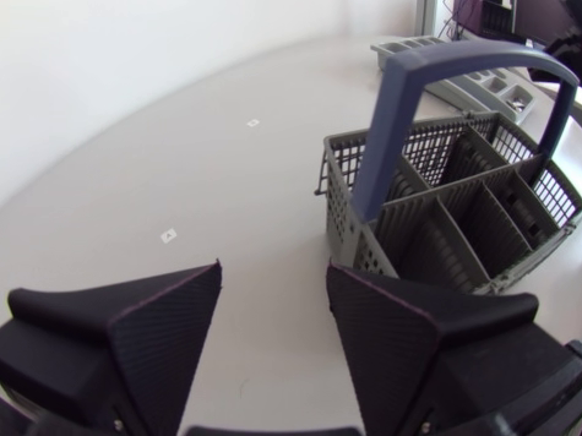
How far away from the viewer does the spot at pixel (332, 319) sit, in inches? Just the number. 9
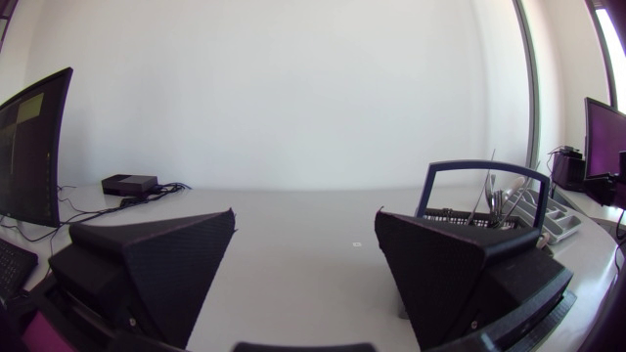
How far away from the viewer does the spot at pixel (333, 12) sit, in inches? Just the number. 28
